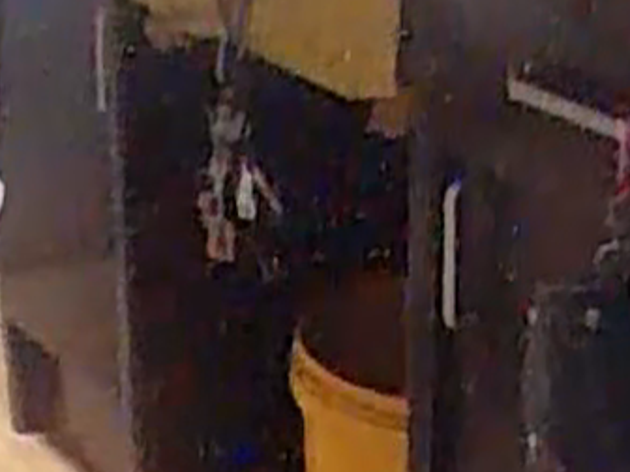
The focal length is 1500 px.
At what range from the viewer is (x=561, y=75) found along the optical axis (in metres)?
0.823

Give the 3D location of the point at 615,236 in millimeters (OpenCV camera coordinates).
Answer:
(155, 0, 770)

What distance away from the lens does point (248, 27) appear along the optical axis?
106.0 cm

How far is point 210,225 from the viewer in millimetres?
1172

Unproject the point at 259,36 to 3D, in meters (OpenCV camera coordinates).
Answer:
(-0.039, -0.140, 1.053)

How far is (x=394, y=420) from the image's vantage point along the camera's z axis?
117.9cm

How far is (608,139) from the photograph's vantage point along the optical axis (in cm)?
75.2

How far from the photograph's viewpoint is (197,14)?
3.883ft

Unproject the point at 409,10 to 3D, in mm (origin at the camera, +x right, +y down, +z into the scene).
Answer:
(58, -139, 918)

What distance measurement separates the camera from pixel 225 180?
3.902ft

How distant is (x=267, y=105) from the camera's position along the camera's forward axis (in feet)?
3.660

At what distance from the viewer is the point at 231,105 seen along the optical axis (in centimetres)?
113.1
